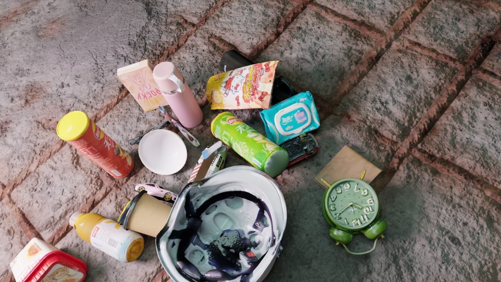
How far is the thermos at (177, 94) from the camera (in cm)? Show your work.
Edges: (159, 63), (195, 126)
Actual size across the view ≈ 18.0 cm
Size in the image = sqrt((195 - 159)^2 + (126 - 63)^2) = 73 px
Focal length ≈ 360 px
Depth = focal length * actual size / size in the image = 360 * 18.0 / 73 = 88.8 cm
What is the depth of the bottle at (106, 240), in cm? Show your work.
Edges: (70, 217), (141, 253)
Actual size across the view ≈ 18.1 cm
Size in the image = sqrt((141 - 70)^2 + (253 - 217)^2) = 80 px
Depth = focal length * actual size / size in the image = 360 * 18.1 / 80 = 81.5 cm
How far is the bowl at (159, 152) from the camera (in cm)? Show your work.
Edges: (138, 151), (187, 151)
Actual size across the view ≈ 12.2 cm
Size in the image = 187 - 138 = 49 px
Depth = focal length * actual size / size in the image = 360 * 12.2 / 49 = 89.6 cm
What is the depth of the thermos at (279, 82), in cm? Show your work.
Edges: (224, 53), (288, 98)
Actual size across the view ≈ 20.4 cm
Size in the image = sqrt((288 - 224)^2 + (98 - 53)^2) = 78 px
Depth = focal length * actual size / size in the image = 360 * 20.4 / 78 = 94.2 cm
